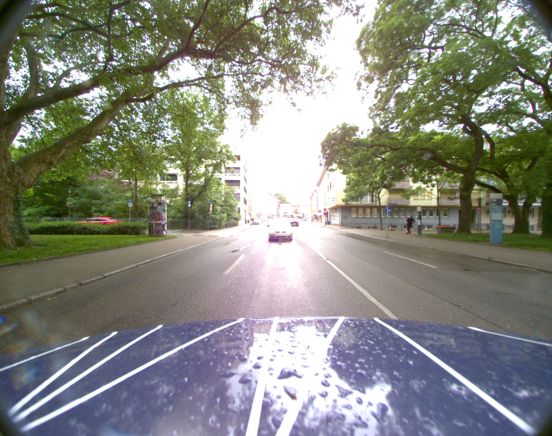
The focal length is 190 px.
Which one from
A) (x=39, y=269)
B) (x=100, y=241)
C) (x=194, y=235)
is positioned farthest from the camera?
(x=194, y=235)

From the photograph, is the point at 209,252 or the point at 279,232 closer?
the point at 209,252

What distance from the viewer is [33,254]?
7067 millimetres

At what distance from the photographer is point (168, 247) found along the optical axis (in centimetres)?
1092

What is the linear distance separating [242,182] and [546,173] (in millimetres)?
43525

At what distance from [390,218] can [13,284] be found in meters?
40.3

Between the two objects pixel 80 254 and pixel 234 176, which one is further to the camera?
pixel 234 176

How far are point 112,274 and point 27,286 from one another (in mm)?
1600

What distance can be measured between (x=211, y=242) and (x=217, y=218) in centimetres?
1138

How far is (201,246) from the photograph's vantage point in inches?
473

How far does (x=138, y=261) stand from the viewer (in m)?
7.56

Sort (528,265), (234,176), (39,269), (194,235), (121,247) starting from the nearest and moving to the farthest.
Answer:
(39,269)
(528,265)
(121,247)
(194,235)
(234,176)

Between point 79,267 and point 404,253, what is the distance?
13197mm

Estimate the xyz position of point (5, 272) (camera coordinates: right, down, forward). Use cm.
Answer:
(-777, 150, 554)

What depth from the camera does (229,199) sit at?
34500 millimetres

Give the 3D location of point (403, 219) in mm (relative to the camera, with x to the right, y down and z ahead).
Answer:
(22673, -180, 34878)

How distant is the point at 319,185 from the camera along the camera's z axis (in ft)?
254

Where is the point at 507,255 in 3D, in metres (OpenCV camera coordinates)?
(10.03, 1.54, 8.44)

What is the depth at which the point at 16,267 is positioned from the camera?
581 cm

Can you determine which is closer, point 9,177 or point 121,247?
point 9,177

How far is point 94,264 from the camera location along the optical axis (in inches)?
266

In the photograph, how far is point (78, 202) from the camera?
23.7 meters

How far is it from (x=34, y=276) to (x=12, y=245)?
3.37 metres
